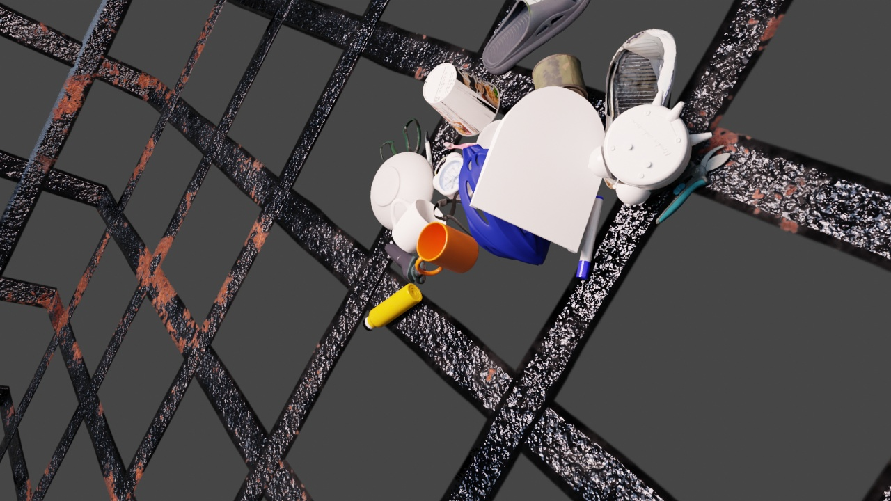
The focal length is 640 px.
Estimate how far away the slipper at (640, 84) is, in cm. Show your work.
Edge pixels: (667, 31), (607, 128)
Real span across the view: about 18.8 cm
Span in the image = sqrt((667 - 607)^2 + (128 - 31)^2) = 114 px
Depth = focal length * real span / span in the image = 640 * 18.8 / 114 = 105.5 cm
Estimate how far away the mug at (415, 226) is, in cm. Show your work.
Edge pixels: (433, 204), (398, 247)
Real span across the view: about 11.3 cm
Span in the image = sqrt((433 - 398)^2 + (247 - 204)^2) = 55 px
Depth = focal length * real span / span in the image = 640 * 11.3 / 55 = 131.5 cm
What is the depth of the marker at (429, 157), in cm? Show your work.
Edge pixels: (425, 132), (433, 188)
Real span across the view: about 12.5 cm
Span in the image = sqrt((433 - 425)^2 + (188 - 132)^2) = 57 px
Depth = focal length * real span / span in the image = 640 * 12.5 / 57 = 140.4 cm
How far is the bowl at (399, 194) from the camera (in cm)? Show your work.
Edge pixels: (371, 209), (431, 165)
Real span across the view: about 16.0 cm
Span in the image = sqrt((431 - 371)^2 + (209 - 165)^2) = 74 px
Depth = focal length * real span / span in the image = 640 * 16.0 / 74 = 138.4 cm
